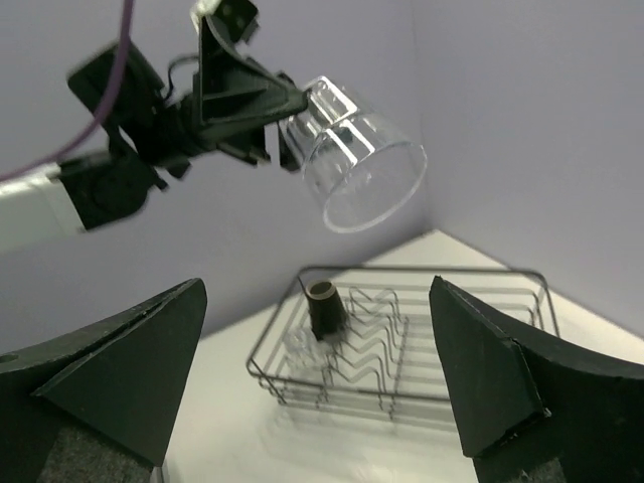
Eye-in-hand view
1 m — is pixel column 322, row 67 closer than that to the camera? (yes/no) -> yes
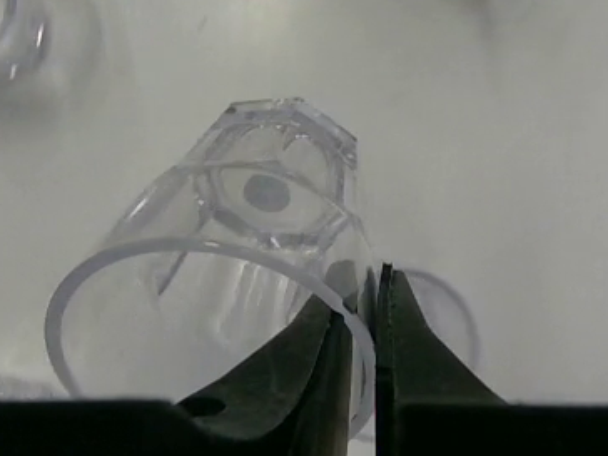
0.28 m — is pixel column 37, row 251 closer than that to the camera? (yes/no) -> no
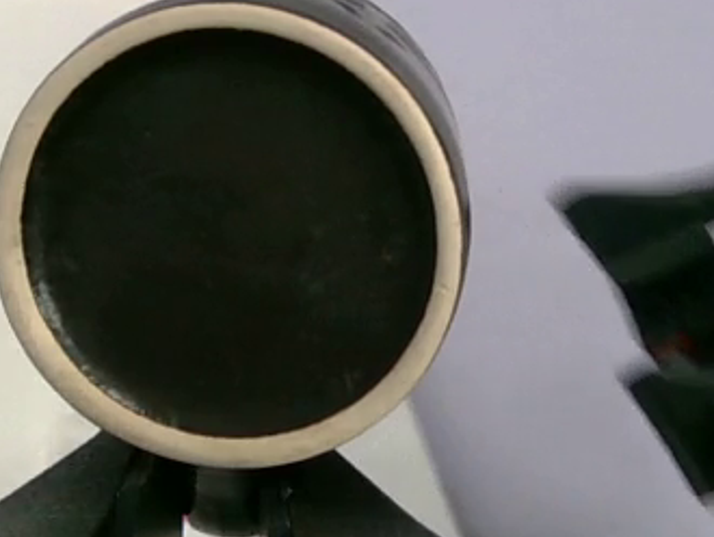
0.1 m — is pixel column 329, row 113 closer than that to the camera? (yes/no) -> yes
